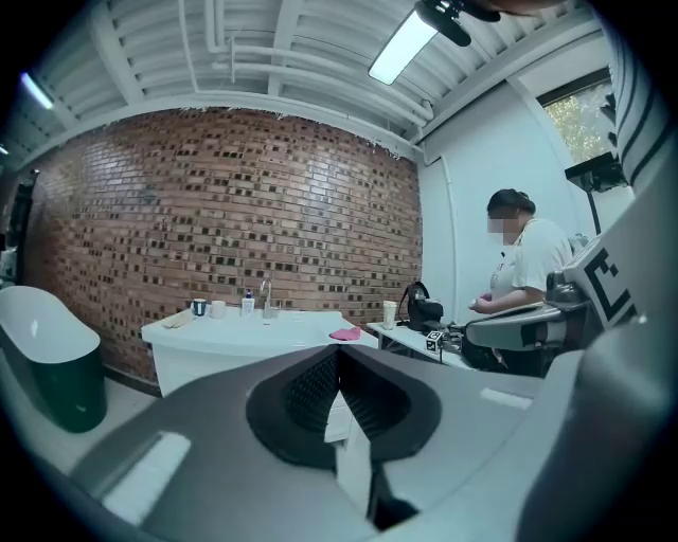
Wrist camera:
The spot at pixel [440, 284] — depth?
Approx. 52.3 inches.
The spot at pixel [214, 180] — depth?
Approx. 34.5 inches.
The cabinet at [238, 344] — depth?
Approx. 19.4 inches.
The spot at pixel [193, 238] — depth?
Approx. 32.6 inches.
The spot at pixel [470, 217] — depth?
Approx. 42.2 inches.
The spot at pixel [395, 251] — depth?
Approx. 55.5 inches.
